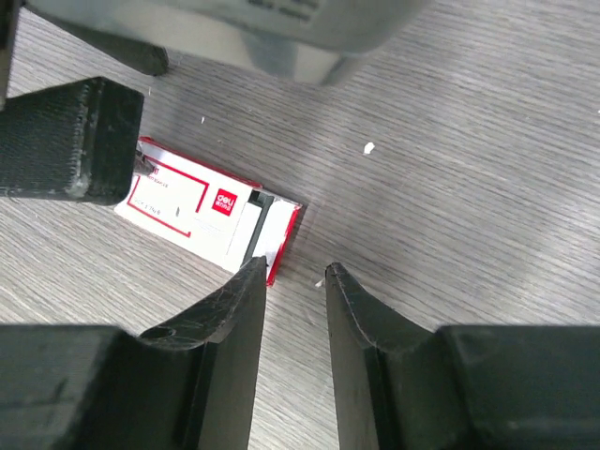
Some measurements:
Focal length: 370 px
Q1. Is the surface at 73,143 farther from the camera than the staple box seen at 202,211, or is it the other way around?
Options: the surface at 73,143 | the staple box seen at 202,211
A1. the staple box seen at 202,211

Q2. Which is the more distant of the surface at 308,291 and the surface at 116,307?
Options: the surface at 116,307 | the surface at 308,291
A2. the surface at 116,307

Q3. 7 centimetres — is the surface at 158,194 closer than that to the camera?
Options: Yes | No
A3. No

Q4. i need the depth for the surface at 362,179
Options: 72 centimetres | 7 centimetres | 15 centimetres | 33 centimetres
A4. 15 centimetres

